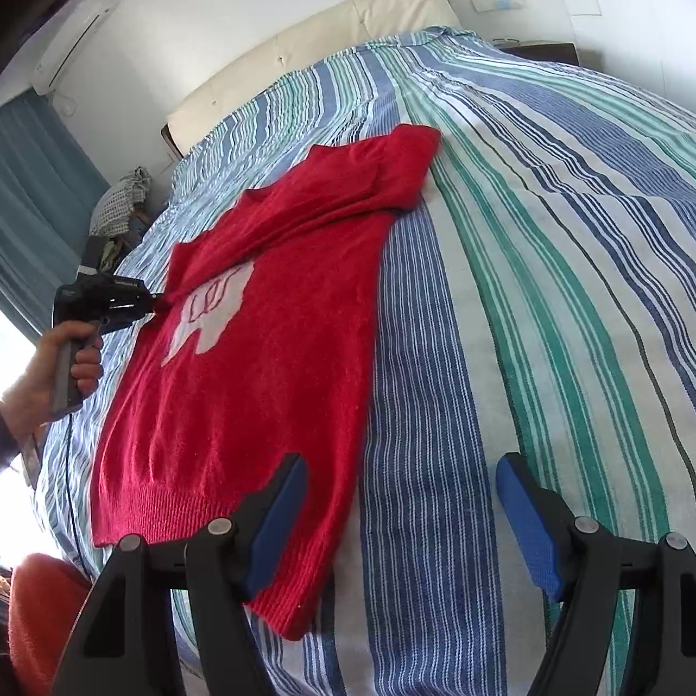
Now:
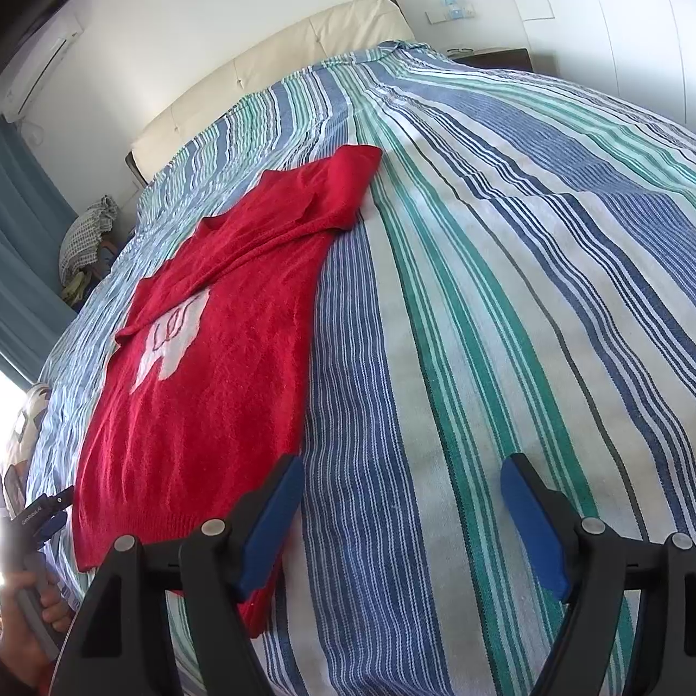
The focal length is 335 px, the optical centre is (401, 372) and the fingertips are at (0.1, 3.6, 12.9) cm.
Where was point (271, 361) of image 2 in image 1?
[331, 341]
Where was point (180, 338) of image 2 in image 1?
[220, 311]
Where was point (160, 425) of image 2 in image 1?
[196, 401]
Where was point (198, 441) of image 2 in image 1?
[240, 422]
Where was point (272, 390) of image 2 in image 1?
[332, 373]
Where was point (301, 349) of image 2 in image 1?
[367, 331]
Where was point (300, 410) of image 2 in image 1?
[365, 397]
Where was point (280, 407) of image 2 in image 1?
[341, 393]
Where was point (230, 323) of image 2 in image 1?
[279, 298]
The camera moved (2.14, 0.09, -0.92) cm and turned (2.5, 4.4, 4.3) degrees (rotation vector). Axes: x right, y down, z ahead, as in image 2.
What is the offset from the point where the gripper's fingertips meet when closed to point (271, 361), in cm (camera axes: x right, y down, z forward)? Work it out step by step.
In image 1: (331, 341)
Lens distortion: too large to triangulate
Estimated depth ≈ 17.3 cm
Right of the camera ≈ -7.1 cm
Down from the camera ≈ -0.6 cm
From the fingertips = (right, down, depth) - fingertips = (-7.1, -0.6, 17.3) - (0.1, 3.6, 12.9) = (-7.2, -4.2, 4.4) cm
Would the fingertips close on that exact spot? no
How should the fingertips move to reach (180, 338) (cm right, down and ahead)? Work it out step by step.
In image 1: (220, 311)
Lens distortion: too large to triangulate
Estimated depth ≈ 24.3 cm
Right of the camera ≈ -19.1 cm
Down from the camera ≈ -3.0 cm
From the fingertips = (right, down, depth) - fingertips = (-19.1, -3.0, 24.3) - (0.1, 3.6, 12.9) = (-19.2, -6.6, 11.4) cm
Would the fingertips close on that exact spot? no
